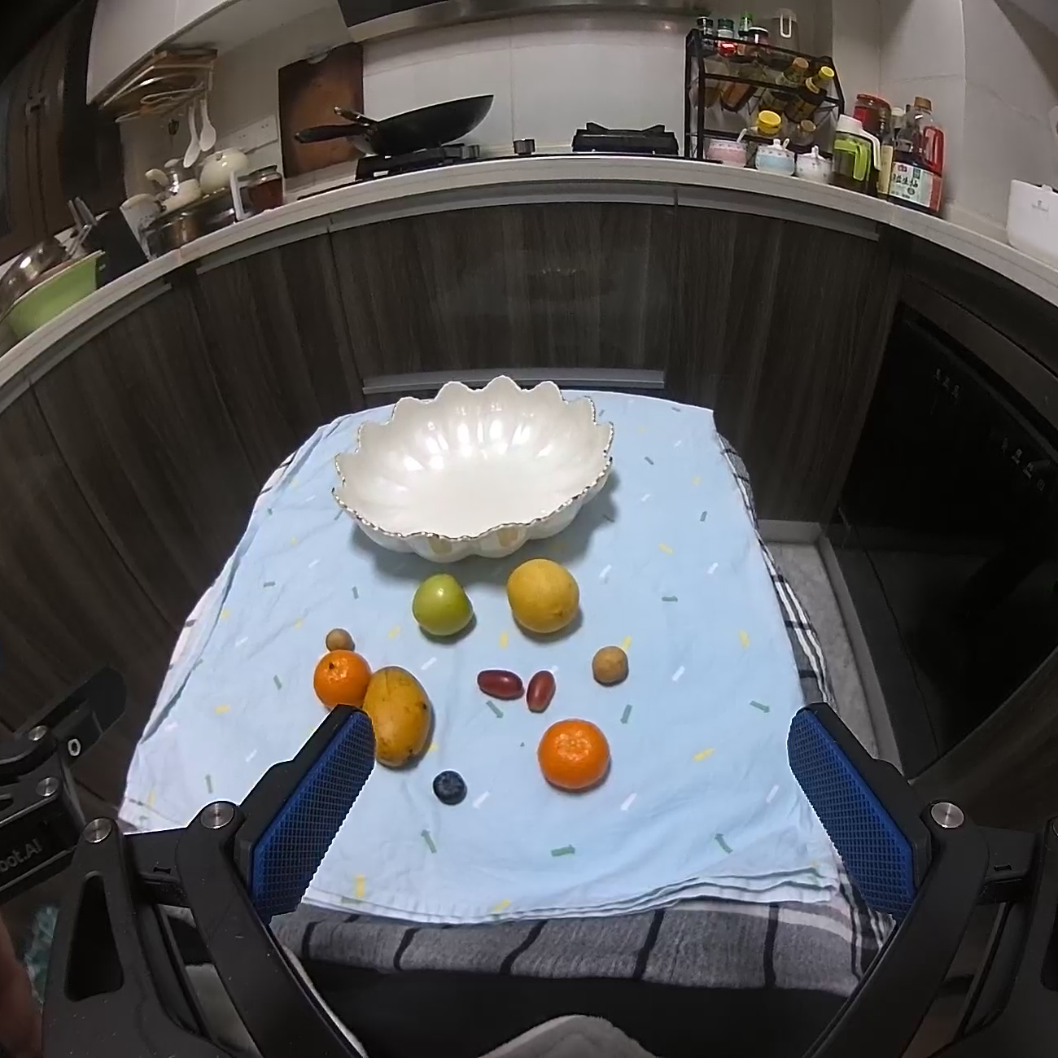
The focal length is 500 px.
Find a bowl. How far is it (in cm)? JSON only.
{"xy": [467, 472], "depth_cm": 55.0}
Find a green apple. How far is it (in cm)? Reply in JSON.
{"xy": [440, 608], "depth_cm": 37.4}
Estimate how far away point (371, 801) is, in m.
0.293
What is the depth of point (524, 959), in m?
0.204
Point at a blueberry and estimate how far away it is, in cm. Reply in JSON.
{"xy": [449, 788], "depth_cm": 29.5}
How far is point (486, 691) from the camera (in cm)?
35.6
